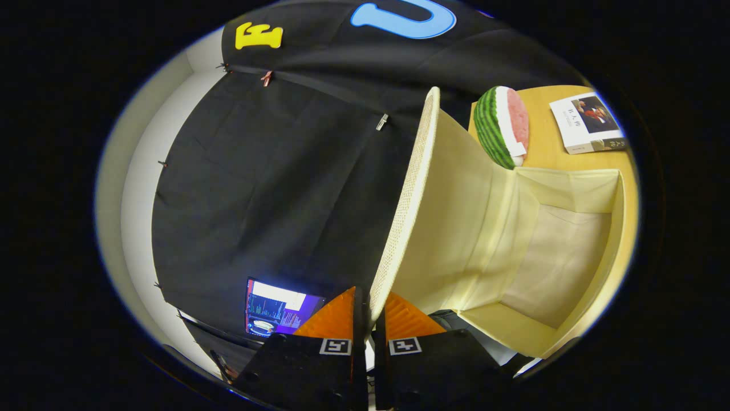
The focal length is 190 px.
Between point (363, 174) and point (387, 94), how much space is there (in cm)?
48.6

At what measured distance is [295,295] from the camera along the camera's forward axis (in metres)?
0.675

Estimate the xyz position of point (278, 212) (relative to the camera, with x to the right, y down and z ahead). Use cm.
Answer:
(-42.5, -0.5, 79.8)

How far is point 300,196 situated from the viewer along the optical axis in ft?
2.701

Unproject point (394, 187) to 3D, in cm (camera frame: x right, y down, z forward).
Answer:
(12.9, -15.2, 95.8)

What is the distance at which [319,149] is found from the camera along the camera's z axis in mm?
813

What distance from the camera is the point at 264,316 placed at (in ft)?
2.080

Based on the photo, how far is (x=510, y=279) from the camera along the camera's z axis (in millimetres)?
265

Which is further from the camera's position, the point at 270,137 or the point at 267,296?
the point at 270,137

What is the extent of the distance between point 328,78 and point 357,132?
37.6 cm

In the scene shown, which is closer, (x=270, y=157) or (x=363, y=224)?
(x=270, y=157)

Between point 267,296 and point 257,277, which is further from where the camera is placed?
point 257,277

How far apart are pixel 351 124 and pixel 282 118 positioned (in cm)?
34.8

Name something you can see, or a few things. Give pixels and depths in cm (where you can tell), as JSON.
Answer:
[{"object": "booklet", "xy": [587, 123]}, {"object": "watermelon-slice prop", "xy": [502, 127], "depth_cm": 31.5}, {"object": "lit monitor", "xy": [279, 312], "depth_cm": 65.8}, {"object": "wooden table", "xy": [548, 154]}]

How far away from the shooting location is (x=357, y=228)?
0.932 metres

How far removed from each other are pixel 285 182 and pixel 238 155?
0.294 m

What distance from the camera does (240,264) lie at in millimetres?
756

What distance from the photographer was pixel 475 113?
1.342 ft
